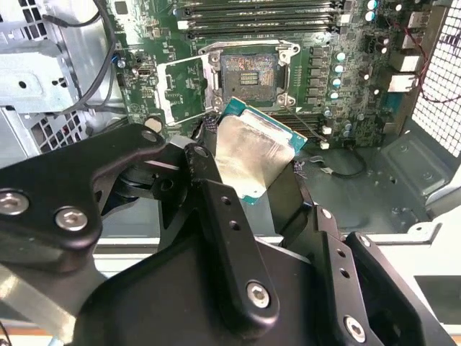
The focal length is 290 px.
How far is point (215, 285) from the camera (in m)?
0.066
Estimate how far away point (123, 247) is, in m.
0.243
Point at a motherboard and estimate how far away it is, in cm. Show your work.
Location: (328, 66)
Opposite edges: (117, 74), (416, 74)
Span in the image = 416 − 117 = 299 px
Real span ≈ 30.3 cm
Depth = focal length × real span / span in the image = 290 × 30.3 / 299 = 29.4 cm
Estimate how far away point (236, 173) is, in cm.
14.9
